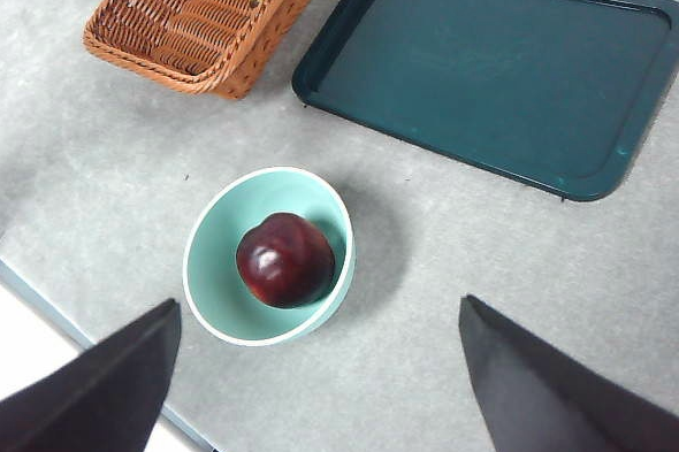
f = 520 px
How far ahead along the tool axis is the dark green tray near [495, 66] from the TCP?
29.4 centimetres

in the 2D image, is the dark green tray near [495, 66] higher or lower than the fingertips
higher

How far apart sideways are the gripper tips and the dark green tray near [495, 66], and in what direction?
right: 13.2 centimetres

